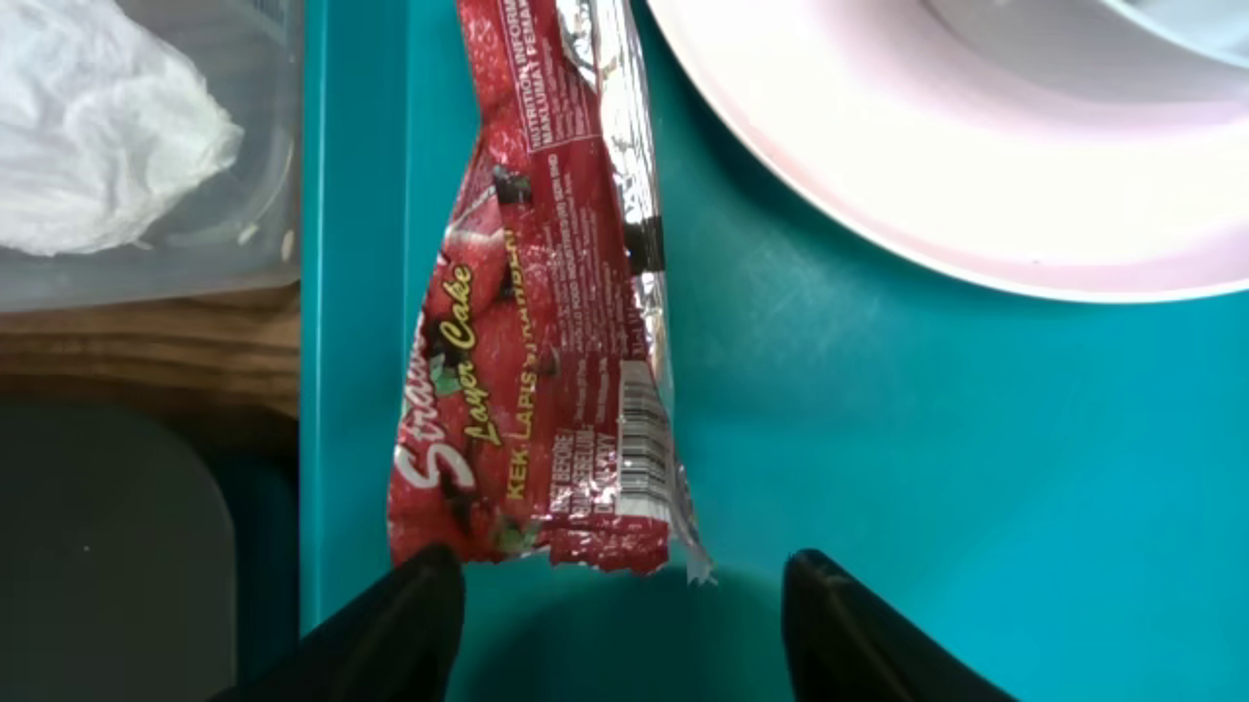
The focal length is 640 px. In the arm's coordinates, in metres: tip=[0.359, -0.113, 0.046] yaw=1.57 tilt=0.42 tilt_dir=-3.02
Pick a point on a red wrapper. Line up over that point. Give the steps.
Red wrapper: at (539, 468)
Spot straight below the gripper: (631, 507)
Error right in the image ≈ -0.020 m
Error up in the image ≈ 0.007 m
Image right, in the arm's axes = (cos(yaw), sin(yaw)) = (cos(1.57), sin(1.57)) = (0.001, 1.000)
Image up, in the arm's axes = (-sin(yaw), cos(yaw)) = (-1.000, 0.001)
Move = error right * image right + error up * image up = -0.020 * (0.001, 1.000) + 0.007 * (-1.000, 0.001) = (-0.007, -0.020) m
New position = tip + move = (0.359, -0.113) + (-0.007, -0.020) = (0.352, -0.133) m
Length of the move = sqrt((-0.007)^2 + (-0.020)^2) = 0.021 m
Lined up before moving (within 0.02 m)? 0.021 >= 0.02, so no
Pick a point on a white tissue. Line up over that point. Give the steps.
White tissue: at (120, 135)
Spot straight below the gripper: (631, 507)
Error right in the image ≈ -0.106 m
Error up in the image ≈ 0.077 m
Image right, in the arm's axes = (cos(yaw), sin(yaw)) = (cos(1.57), sin(1.57)) = (0.001, 1.000)
Image up, in the arm's axes = (-sin(yaw), cos(yaw)) = (-1.000, 0.001)
Move = error right * image right + error up * image up = -0.106 * (0.001, 1.000) + 0.077 * (-1.000, 0.001) = (-0.077, -0.106) m
New position = tip + move = (0.359, -0.113) + (-0.077, -0.106) = (0.282, -0.219) m
Length of the move = sqrt((-0.077)^2 + (-0.106)^2) = 0.131 m
Lined up before moving (within 0.02 m)? 0.131 >= 0.02, so no
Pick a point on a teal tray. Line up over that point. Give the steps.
Teal tray: at (947, 429)
Spot straight below the gripper: (631, 507)
Error right in the image ≈ 0.070 m
Error up in the image ≈ 0.015 m
Image right, in the arm's axes = (cos(yaw), sin(yaw)) = (cos(1.57), sin(1.57)) = (0.001, 1.000)
Image up, in the arm's axes = (-sin(yaw), cos(yaw)) = (-1.000, 0.001)
Move = error right * image right + error up * image up = 0.070 * (0.001, 1.000) + 0.015 * (-1.000, 0.001) = (-0.015, 0.070) m
New position = tip + move = (0.359, -0.113) + (-0.015, 0.070) = (0.344, -0.043) m
Length of the move = sqrt((-0.015)^2 + 0.070^2) = 0.072 m
Lined up before moving (within 0.02 m)? 0.072 >= 0.02, so no
